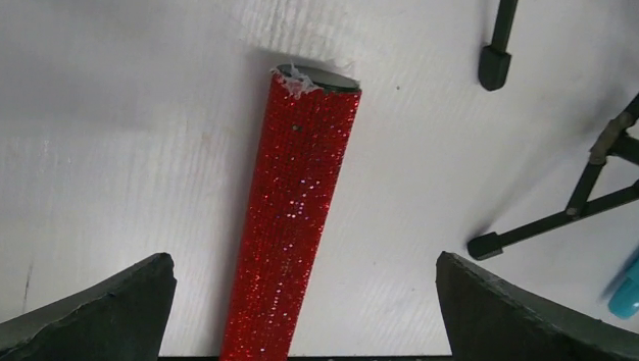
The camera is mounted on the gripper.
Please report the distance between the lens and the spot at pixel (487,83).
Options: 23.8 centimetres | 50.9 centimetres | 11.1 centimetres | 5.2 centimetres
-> 23.8 centimetres
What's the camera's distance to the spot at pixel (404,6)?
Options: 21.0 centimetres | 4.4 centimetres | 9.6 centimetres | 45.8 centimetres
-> 21.0 centimetres
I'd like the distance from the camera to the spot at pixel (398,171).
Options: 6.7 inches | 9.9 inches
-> 9.9 inches
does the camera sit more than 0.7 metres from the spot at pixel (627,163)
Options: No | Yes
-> No
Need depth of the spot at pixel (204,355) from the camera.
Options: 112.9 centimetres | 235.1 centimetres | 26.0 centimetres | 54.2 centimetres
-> 26.0 centimetres
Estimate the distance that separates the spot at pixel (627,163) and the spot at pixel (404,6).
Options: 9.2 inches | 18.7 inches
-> 9.2 inches
